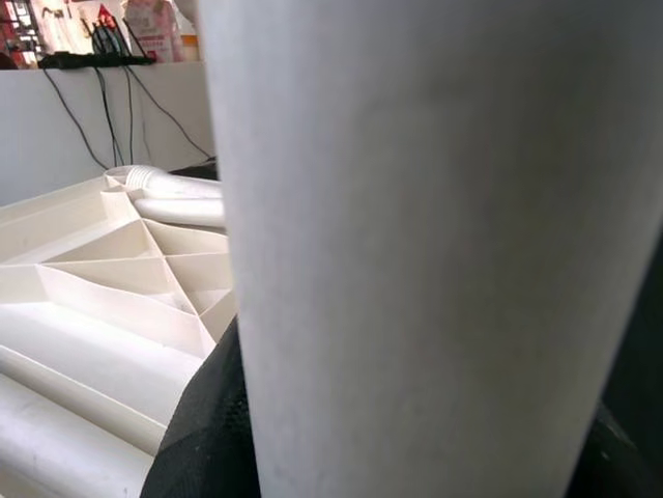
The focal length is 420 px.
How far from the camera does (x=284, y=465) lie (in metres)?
0.062

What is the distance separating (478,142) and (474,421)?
38 millimetres

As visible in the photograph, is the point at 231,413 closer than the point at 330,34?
No

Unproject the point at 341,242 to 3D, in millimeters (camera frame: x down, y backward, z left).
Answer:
(0, -51, -1)

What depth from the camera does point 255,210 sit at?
54 mm

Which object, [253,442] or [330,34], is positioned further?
[253,442]

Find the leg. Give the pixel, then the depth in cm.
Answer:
(435, 238), 4.9 cm

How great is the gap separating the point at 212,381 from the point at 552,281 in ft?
0.167

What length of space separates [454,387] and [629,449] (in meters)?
0.033

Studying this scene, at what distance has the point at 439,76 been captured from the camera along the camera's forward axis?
43 millimetres

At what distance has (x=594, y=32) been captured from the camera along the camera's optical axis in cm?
4.3

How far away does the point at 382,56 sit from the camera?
4.3 cm

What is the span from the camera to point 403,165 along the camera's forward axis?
0.047 metres

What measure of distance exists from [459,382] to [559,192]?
0.088 feet

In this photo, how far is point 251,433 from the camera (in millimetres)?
64

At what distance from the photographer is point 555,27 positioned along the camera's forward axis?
1.66 inches

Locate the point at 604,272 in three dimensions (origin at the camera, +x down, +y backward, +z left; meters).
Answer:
(0.004, -0.054, -0.035)
